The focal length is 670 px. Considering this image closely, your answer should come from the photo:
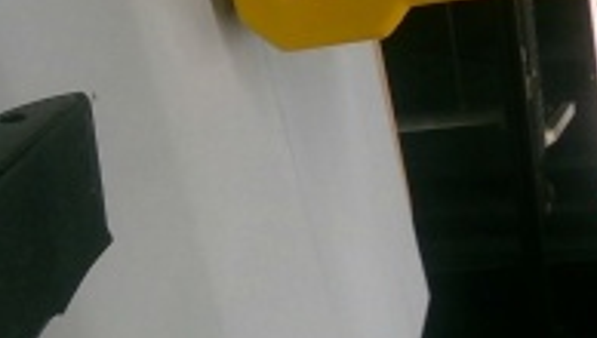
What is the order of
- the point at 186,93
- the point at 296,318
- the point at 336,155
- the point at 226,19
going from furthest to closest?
the point at 336,155
the point at 296,318
the point at 226,19
the point at 186,93

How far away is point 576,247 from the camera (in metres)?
1.274

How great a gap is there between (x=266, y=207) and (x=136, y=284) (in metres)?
0.072

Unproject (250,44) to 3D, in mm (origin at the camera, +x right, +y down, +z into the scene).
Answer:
(-15, -41, 219)

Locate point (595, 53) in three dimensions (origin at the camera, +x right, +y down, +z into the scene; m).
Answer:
(0.696, -0.270, 1.496)

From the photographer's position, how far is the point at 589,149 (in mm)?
1526

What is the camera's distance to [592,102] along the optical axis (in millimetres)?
1514

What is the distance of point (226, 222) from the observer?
0.198 metres

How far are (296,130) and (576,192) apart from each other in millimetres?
1447

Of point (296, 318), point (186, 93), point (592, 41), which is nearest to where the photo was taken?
point (186, 93)

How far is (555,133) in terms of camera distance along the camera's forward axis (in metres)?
1.549

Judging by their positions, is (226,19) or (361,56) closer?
(226,19)

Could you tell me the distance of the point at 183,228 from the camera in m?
0.176

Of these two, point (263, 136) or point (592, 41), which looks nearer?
point (263, 136)

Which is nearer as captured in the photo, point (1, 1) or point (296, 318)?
point (1, 1)

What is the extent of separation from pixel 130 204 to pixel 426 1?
91 millimetres

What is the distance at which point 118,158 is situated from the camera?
6.02 inches

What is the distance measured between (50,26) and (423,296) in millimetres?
341

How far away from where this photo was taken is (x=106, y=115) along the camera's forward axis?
0.150 meters

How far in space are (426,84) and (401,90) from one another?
6.6cm

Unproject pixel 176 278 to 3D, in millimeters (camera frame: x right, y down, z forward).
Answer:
(-30, 27, 172)

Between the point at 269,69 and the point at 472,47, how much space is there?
4.969 feet

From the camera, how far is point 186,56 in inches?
7.20
